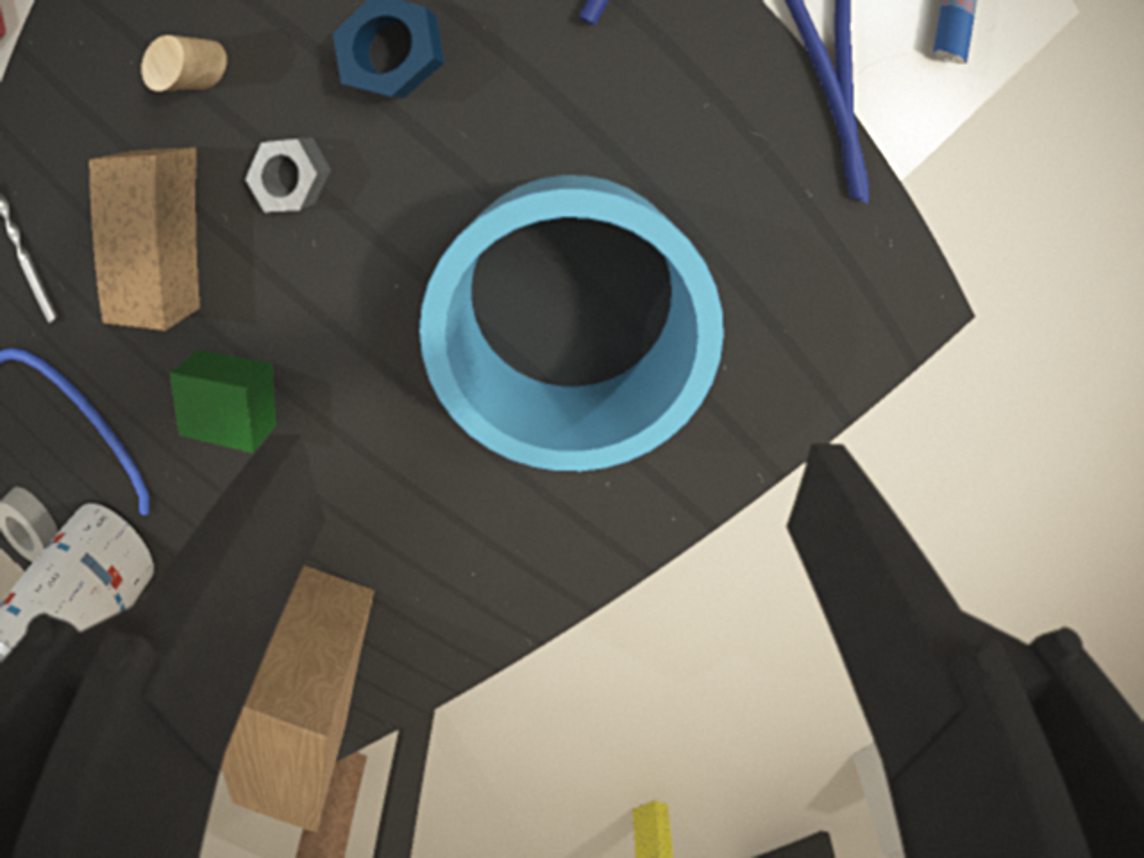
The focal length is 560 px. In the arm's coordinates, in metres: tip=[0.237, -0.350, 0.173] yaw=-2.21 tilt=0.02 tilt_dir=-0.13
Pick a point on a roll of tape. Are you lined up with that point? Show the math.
Roll of tape: pixel (571, 412)
Spot straight below the gripper: (563, 282)
Gap right in the picture ≈ 0.004 m
Gap up in the picture ≈ -0.043 m
Picture right, in the arm's axes = (cos(yaw), sin(yaw)) = (cos(-2.21), sin(-2.21)) = (-0.597, -0.803)
Picture up, in the arm's axes = (-sin(yaw), cos(yaw)) = (0.803, -0.597)
Move = gap right × picture right + gap up × picture up = 0.004 × (-0.597, -0.803) + (-0.043) × (0.803, -0.597) = (-0.037, 0.022) m
Target = tip + move = (0.237, -0.350) + (-0.037, 0.022) = (0.200, -0.328) m
Length of the move = √((-0.037)² + 0.022²) = 0.043 m
Lined up (within 0.02 m)? 0.043 ≥ 0.02, so no
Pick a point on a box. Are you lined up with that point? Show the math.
Box: pixel (145, 236)
Spot straight below the gripper: (563, 282)
Gap right in the picture ≈ -0.158 m
Gap up in the picture ≈ 0.032 m
Picture right, in the arm's axes = (cos(yaw), sin(yaw)) = (cos(-2.21), sin(-2.21)) = (-0.597, -0.803)
Picture up, in the arm's axes = (-sin(yaw), cos(yaw)) = (0.803, -0.597)
Move = gap right × picture right + gap up × picture up = -0.158 × (-0.597, -0.803) + 0.032 × (0.803, -0.597) = (0.120, 0.108) m
Target = tip + move = (0.237, -0.350) + (0.120, 0.108) = (0.357, -0.242) m
Length of the move = √(0.120² + 0.108²) = 0.161 m
Lined up (within 0.02 m)? 0.161 ≥ 0.02, so no
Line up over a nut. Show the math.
Nut: pixel (363, 36)
Spot straight below the gripper: (563, 282)
Gap right in the picture ≈ -0.070 m
Gap up in the picture ≈ 0.093 m
Picture right, in the arm's axes = (cos(yaw), sin(yaw)) = (cos(-2.21), sin(-2.21)) = (-0.597, -0.803)
Picture up, in the arm's axes = (-sin(yaw), cos(yaw)) = (0.803, -0.597)
Move = gap right × picture right + gap up × picture up = -0.070 × (-0.597, -0.803) + 0.093 × (0.803, -0.597) = (0.116, 0.001) m
Target = tip + move = (0.237, -0.350) + (0.116, 0.001) = (0.353, -0.349) m
Length of the move = √(0.116² + 0.001²) = 0.116 m
Already lined up (within 0.02 m)? 0.116 ≥ 0.02, so no
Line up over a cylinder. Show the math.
Cylinder: pixel (183, 63)
Spot straight below the gripper: (563, 282)
Gap right in the picture ≈ -0.132 m
Gap up in the picture ≈ 0.094 m
Picture right, in the arm's axes = (cos(yaw), sin(yaw)) = (cos(-2.21), sin(-2.21)) = (-0.597, -0.803)
Picture up, in the arm's axes = (-sin(yaw), cos(yaw)) = (0.803, -0.597)
Move = gap right × picture right + gap up × picture up = -0.132 × (-0.597, -0.803) + 0.094 × (0.803, -0.597) = (0.154, 0.050) m
Target = tip + move = (0.237, -0.350) + (0.154, 0.050) = (0.391, -0.300) m
Length of the move = √(0.154² + 0.050²) = 0.162 m
Already lined up (within 0.02 m)? 0.162 ≥ 0.02, so no
